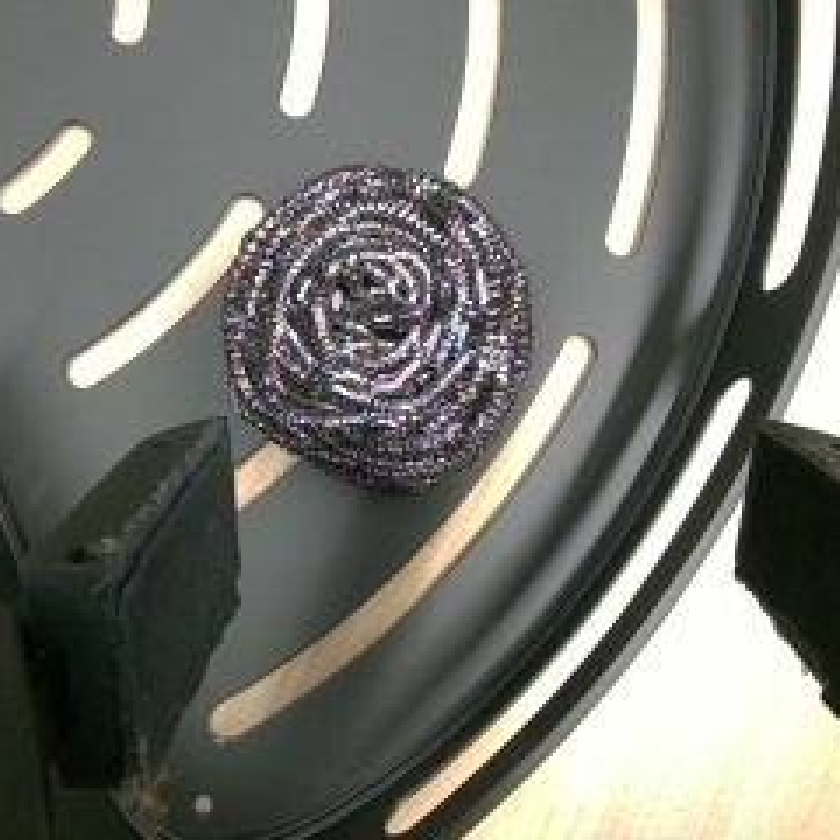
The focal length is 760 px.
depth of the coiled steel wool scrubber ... 5.1 in
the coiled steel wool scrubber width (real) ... 2.1 in
